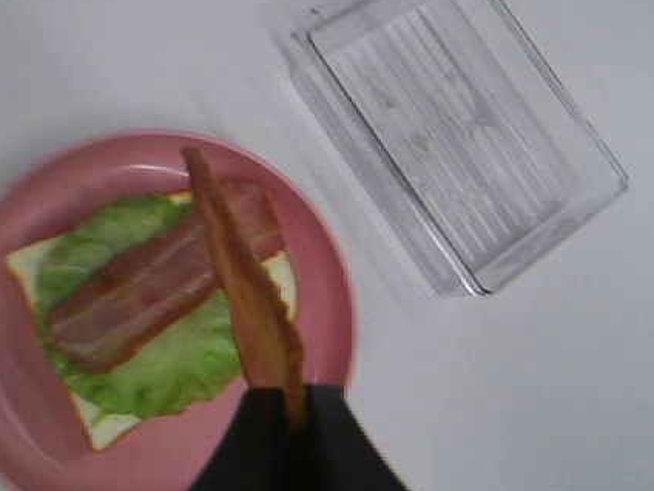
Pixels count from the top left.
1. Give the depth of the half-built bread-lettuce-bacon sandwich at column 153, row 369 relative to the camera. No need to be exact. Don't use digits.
fifteen inches
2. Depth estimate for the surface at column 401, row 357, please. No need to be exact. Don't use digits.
eighteen inches
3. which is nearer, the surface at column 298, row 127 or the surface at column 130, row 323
the surface at column 130, row 323
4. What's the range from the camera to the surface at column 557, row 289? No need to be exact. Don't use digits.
twenty inches
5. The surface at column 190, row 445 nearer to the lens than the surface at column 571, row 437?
yes
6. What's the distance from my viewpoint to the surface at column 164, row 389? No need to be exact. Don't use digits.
fifteen inches
